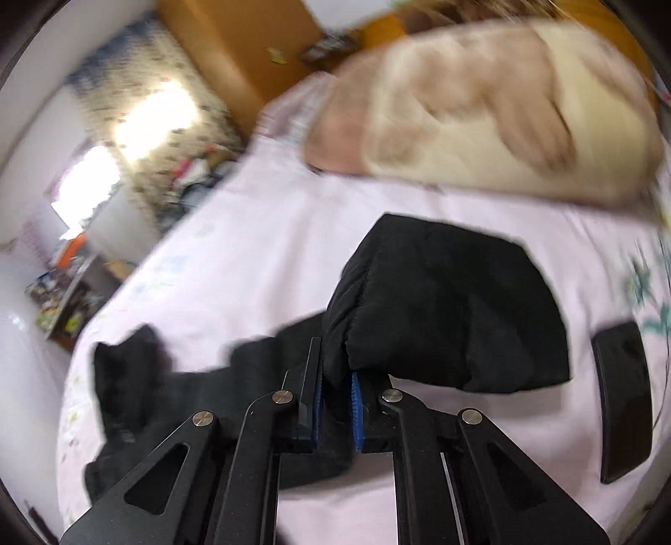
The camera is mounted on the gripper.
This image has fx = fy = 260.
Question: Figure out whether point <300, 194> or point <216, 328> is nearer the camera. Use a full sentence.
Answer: Of the two, point <216, 328> and point <300, 194>, the one nearest the camera is point <216, 328>.

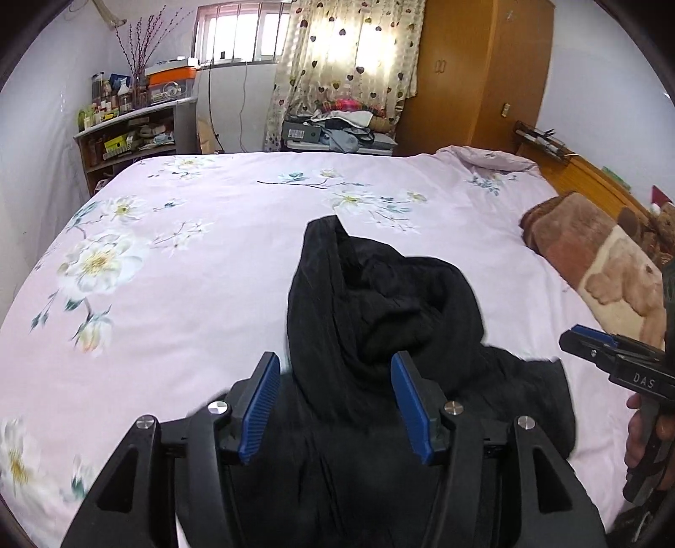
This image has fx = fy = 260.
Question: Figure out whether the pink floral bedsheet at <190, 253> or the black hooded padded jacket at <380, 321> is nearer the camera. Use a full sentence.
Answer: Of the two, the black hooded padded jacket at <380, 321> and the pink floral bedsheet at <190, 253>, the one nearest the camera is the black hooded padded jacket.

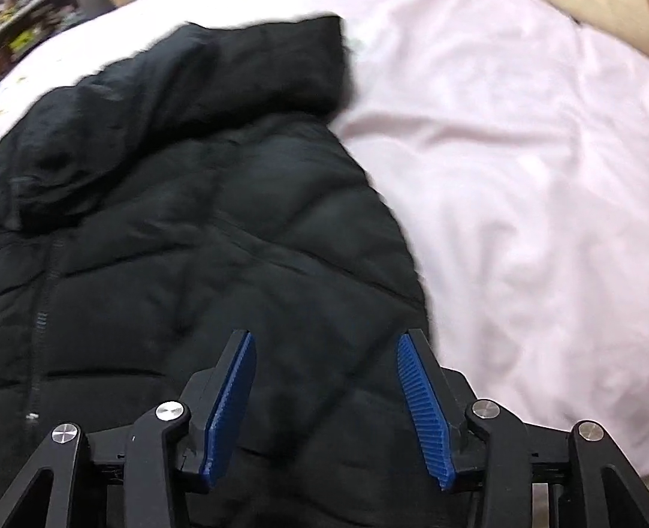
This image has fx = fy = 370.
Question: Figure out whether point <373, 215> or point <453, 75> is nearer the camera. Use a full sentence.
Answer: Of the two, point <453, 75> and point <373, 215>, the one nearest the camera is point <373, 215>.

